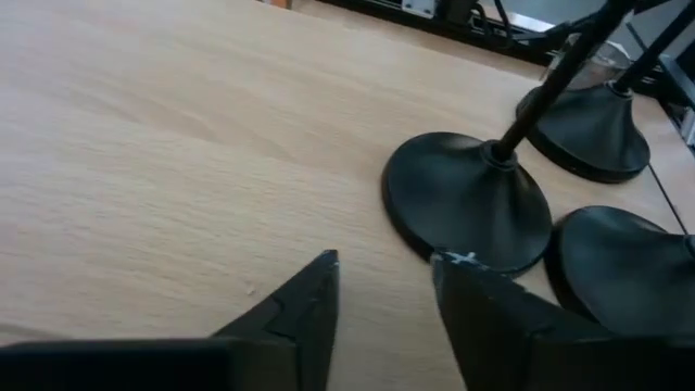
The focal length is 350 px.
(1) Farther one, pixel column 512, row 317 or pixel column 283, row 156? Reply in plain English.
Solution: Pixel column 283, row 156 is the more distant one.
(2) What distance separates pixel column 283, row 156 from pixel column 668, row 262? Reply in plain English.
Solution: Approximately 13.9 cm.
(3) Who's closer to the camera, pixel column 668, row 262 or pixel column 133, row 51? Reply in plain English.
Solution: Pixel column 668, row 262 sits closer.
